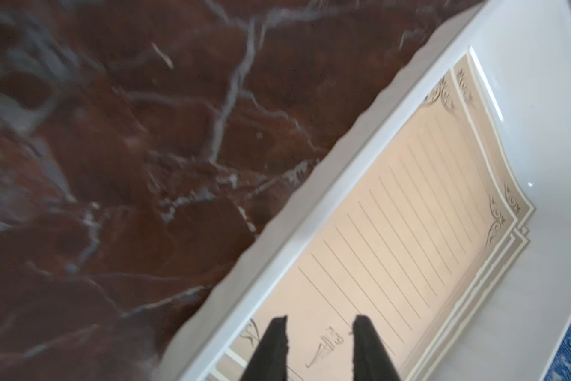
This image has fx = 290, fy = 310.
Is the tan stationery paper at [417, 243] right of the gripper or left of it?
right
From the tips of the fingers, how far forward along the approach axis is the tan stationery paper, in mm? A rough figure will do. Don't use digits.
one hundred twenty-nine millimetres
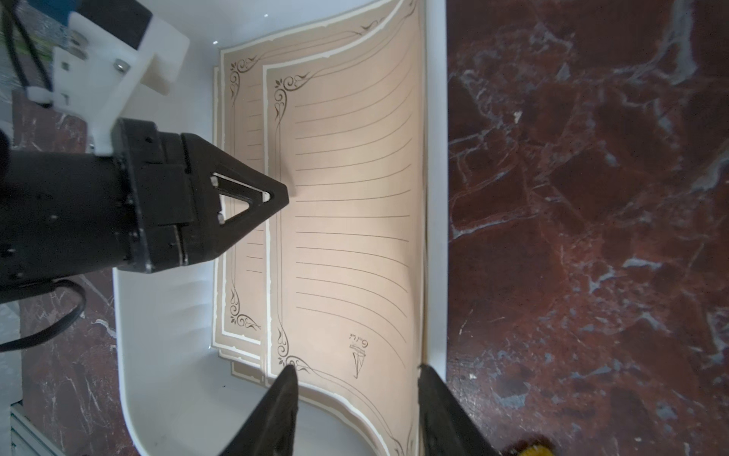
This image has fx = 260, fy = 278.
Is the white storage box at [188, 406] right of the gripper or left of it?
left
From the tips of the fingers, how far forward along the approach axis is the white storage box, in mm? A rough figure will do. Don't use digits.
seventy-five millimetres
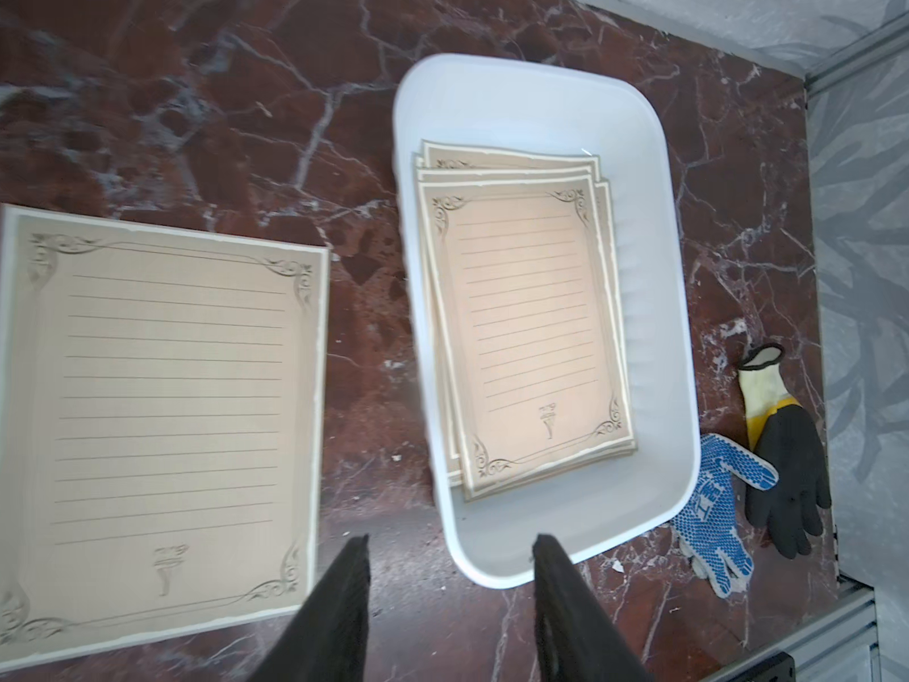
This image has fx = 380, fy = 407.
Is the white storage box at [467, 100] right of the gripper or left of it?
right
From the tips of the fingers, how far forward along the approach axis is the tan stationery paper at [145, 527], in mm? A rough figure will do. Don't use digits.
one hundred nine millimetres
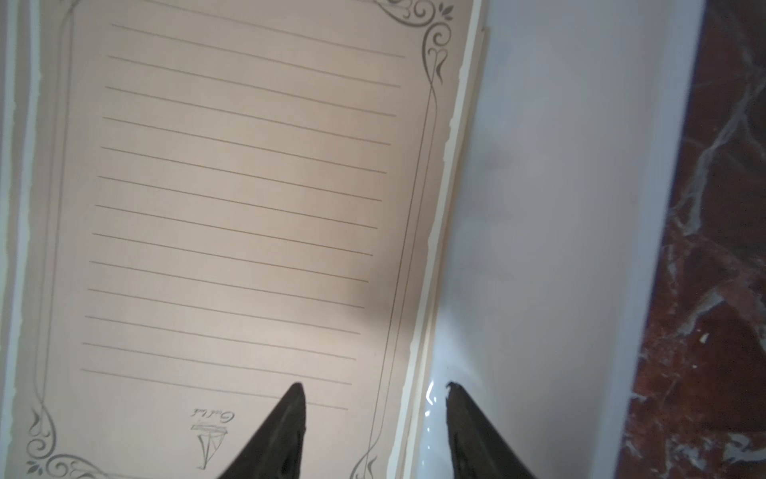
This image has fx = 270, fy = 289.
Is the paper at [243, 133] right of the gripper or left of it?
left
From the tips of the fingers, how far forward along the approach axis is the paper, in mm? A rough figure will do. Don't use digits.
sixty-three millimetres
